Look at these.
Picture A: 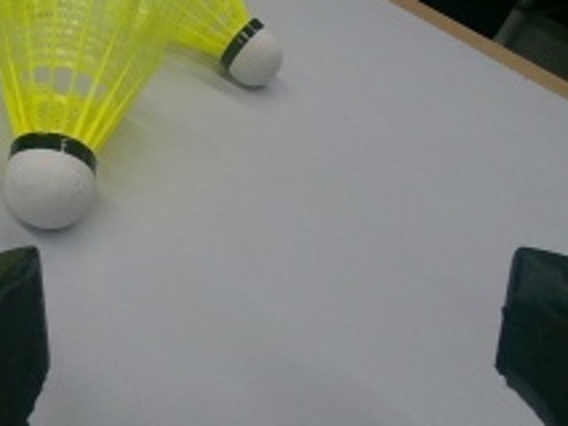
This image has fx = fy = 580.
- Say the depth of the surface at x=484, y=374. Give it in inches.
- approx. 8 in
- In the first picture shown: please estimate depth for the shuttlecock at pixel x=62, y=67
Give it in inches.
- approx. 7 in
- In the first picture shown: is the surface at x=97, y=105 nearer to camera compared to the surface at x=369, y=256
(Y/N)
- Y
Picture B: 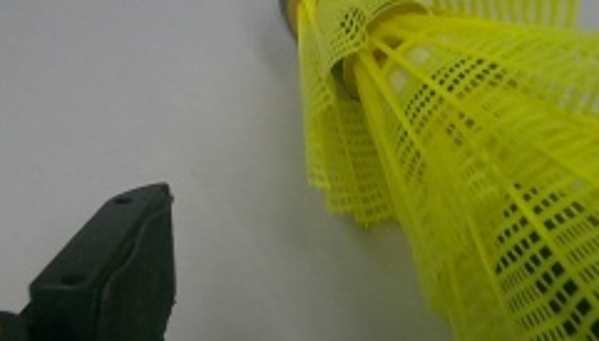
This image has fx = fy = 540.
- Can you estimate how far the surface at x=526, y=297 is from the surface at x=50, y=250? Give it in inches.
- approx. 4 in
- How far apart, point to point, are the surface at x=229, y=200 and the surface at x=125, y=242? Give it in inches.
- approx. 2 in
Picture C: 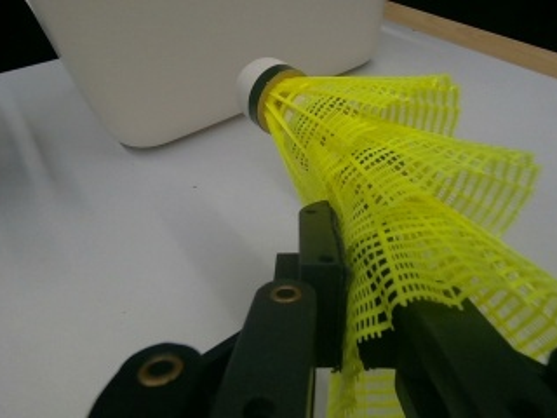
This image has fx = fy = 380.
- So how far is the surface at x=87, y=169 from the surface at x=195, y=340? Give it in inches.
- approx. 6 in
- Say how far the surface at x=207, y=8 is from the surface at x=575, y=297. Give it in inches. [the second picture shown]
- approx. 5 in
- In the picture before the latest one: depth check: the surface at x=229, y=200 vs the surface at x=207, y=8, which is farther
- the surface at x=207, y=8
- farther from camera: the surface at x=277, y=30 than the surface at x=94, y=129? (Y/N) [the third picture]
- N
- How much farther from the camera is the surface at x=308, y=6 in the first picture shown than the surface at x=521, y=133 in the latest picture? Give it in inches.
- 5 in
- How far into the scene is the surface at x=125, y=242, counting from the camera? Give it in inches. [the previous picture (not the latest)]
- approx. 3 in
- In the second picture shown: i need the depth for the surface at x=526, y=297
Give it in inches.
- approx. 3 in
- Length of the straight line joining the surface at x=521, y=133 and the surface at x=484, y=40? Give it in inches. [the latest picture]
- approx. 8 in
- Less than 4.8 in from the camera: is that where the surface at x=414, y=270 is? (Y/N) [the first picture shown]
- N
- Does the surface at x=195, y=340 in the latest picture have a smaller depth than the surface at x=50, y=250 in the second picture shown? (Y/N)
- N
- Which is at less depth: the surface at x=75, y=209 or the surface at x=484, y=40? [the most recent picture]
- the surface at x=75, y=209
